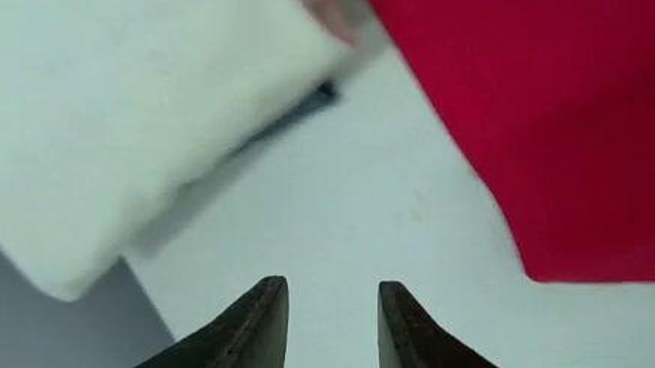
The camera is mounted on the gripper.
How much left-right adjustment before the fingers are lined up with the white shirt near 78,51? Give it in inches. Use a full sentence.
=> To line the gripper up with the white shirt near 78,51, it needs to move 4.7 inches left.
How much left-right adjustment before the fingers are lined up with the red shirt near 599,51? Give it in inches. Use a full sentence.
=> To line the gripper up with the red shirt near 599,51, it needs to move 3.8 inches right.
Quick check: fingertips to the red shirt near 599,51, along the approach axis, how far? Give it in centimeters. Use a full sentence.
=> The along-axis distance from the fingertips to the red shirt near 599,51 works out to 10.6 centimeters.
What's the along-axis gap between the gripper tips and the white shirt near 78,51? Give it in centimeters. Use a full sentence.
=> The along-axis distance from the fingertips to the white shirt near 78,51 works out to 14.4 centimeters.
